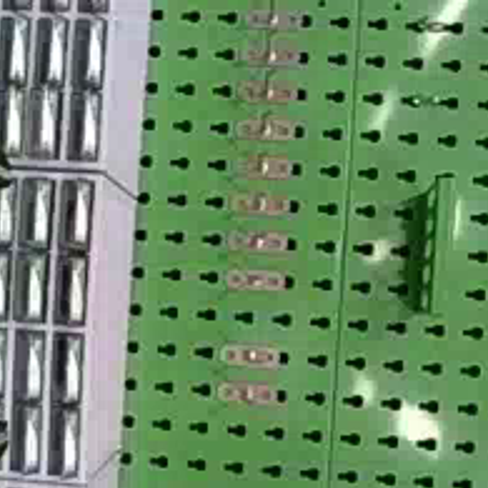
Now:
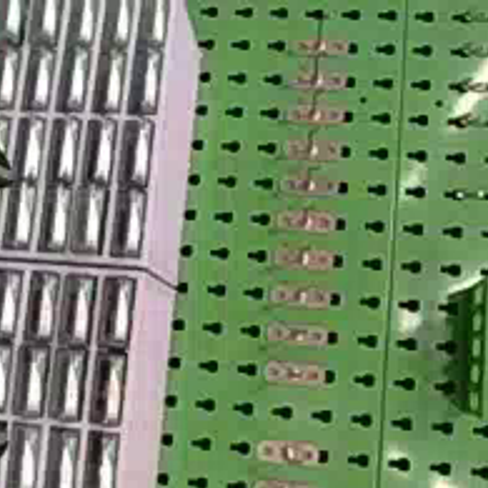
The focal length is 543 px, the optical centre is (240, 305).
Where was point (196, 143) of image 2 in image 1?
[153, 50]
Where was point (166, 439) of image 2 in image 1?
[132, 346]
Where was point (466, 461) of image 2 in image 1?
[417, 358]
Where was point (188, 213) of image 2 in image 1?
[147, 123]
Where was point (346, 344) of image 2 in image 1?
[305, 250]
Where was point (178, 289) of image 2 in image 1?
[139, 199]
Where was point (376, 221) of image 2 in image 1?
[334, 128]
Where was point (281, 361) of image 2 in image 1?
[242, 268]
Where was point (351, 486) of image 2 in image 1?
[310, 385]
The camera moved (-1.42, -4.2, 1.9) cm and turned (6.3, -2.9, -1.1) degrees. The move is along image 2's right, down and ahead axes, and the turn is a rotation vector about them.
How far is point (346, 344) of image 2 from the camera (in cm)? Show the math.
In image 1: (305, 250)
Lens distortion: small
Corrected for the turn = (305, 250) rotated by (-6.3, 2.9, 1.1) degrees = (333, 311)
Parallax in y = 311 − 344 = -33 px
Pixels from centre = 311 − 305 = 6 px
Depth = (focal length × move down − pixels from centre × move ahead) / parallax = (543 × (-4.2) − 6 × 1.9) / (-33) = (-2280.6 − 11.4) / (-33) = -2292 / (-33) = 69.5 cm
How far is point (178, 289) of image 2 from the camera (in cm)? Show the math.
In image 1: (139, 199)
Lens distortion: small
Corrected for the turn = (139, 199) rotated by (-6.3, 2.9, 1.1) degrees = (170, 259)
Parallax in y = 259 − 289 = -30 px
Pixels from centre = 259 − 305 = -46 px
Depth = (focal length × move down − pixels from centre × move ahead) / parallax = (543 × (-4.2) − (-46) × 1.9) / (-30) = (-2280.6 − (-87.4)) / (-30) = -2193.2 / (-30) = 73.1 cm
